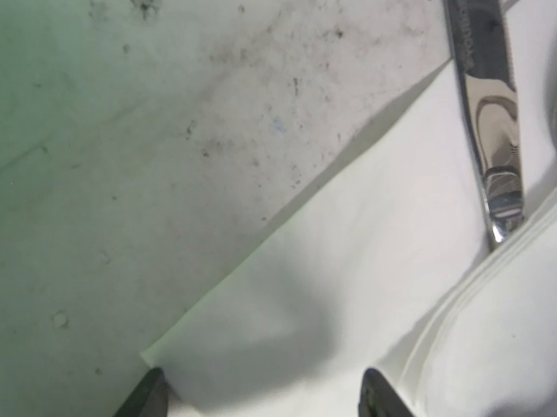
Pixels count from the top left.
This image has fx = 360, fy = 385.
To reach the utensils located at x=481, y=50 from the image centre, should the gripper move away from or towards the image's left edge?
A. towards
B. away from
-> B
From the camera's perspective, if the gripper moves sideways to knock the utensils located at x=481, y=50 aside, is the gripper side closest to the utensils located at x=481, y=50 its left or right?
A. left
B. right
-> B
